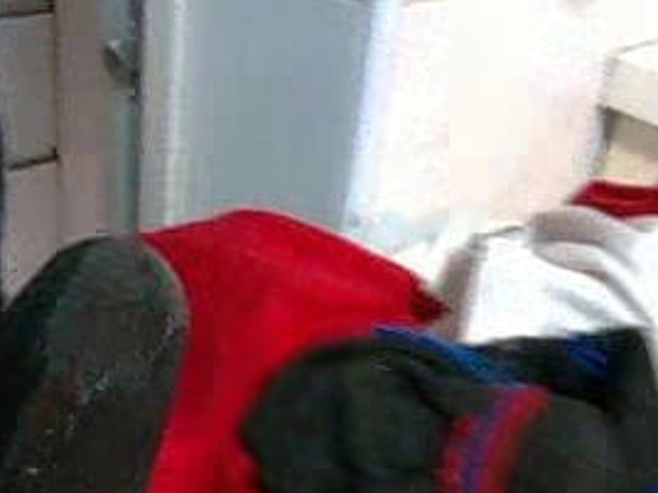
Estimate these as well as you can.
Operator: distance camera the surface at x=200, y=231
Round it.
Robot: approximately 0.39 meters
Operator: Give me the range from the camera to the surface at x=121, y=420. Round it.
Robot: approximately 0.08 meters
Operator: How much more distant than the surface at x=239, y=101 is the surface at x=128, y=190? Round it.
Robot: approximately 0.09 meters
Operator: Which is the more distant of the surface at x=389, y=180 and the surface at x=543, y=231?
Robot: the surface at x=389, y=180
